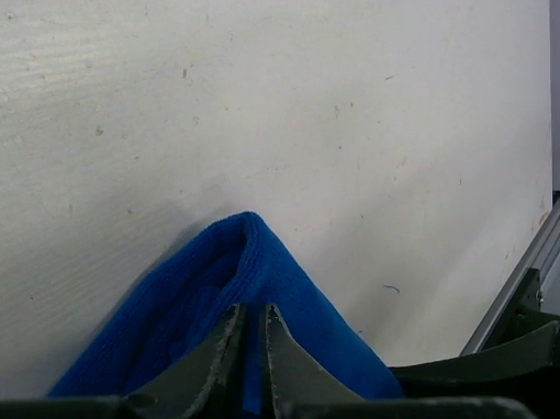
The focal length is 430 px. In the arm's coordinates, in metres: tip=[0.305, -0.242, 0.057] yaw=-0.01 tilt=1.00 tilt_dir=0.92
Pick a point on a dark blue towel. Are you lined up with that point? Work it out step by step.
Dark blue towel: at (235, 261)
Where the gripper would land if it went straight down: (215, 296)
Offset right in the image ≈ 0.010 m
Offset up in the image ≈ 0.012 m
Image right, in the arm's axes = (cos(yaw), sin(yaw)) = (cos(-0.01), sin(-0.01)) = (1.000, -0.010)
Image up, in the arm's axes = (-sin(yaw), cos(yaw)) = (0.010, 1.000)
Move = offset right × image right + offset up × image up = 0.010 × (1.000, -0.010) + 0.012 × (0.010, 1.000) = (0.010, 0.012) m
Goal = tip + move = (0.305, -0.242) + (0.010, 0.012) = (0.315, -0.230) m
Distance to move = √(0.010² + 0.012²) = 0.016 m
Lined up (within 0.02 m)? 0.016 < 0.02, so yes
